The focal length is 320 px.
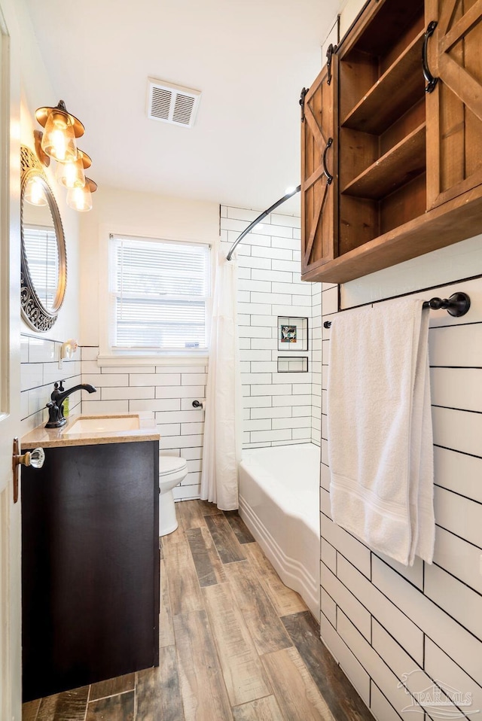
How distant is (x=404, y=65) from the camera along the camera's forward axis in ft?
2.88

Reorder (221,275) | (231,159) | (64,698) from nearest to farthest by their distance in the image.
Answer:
(64,698) → (231,159) → (221,275)

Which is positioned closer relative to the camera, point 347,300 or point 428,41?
point 428,41

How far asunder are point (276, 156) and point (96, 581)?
2567 mm

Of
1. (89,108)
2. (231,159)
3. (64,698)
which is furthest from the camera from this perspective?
(231,159)

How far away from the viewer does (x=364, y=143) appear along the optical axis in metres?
1.15

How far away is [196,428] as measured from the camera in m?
2.84

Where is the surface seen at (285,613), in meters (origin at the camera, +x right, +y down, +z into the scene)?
(0.21, 1.23, 1.57)

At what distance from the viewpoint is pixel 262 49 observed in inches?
57.8

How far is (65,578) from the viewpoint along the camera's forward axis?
1.22 meters

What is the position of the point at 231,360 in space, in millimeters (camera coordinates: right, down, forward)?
(-76, 3, 2605)

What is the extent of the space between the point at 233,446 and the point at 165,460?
1.77 ft

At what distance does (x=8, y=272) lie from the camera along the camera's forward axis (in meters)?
0.84

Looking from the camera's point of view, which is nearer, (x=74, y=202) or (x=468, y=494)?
(x=468, y=494)

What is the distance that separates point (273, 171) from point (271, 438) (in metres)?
2.17

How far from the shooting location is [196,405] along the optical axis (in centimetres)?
280

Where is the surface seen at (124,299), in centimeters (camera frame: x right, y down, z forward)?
(-96, -50, 267)

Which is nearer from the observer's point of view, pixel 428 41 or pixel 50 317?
pixel 428 41

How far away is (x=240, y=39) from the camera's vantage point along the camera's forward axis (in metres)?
1.42

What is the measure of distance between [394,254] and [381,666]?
4.32 feet

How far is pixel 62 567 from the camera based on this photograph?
122 cm

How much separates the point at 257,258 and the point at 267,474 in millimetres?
1829

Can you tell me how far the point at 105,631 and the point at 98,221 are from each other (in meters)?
2.60
